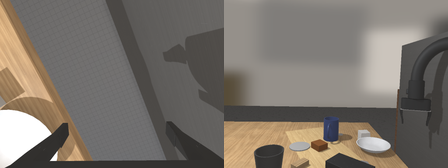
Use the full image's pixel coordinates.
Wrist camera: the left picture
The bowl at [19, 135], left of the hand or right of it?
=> left
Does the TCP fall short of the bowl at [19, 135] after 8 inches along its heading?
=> No.
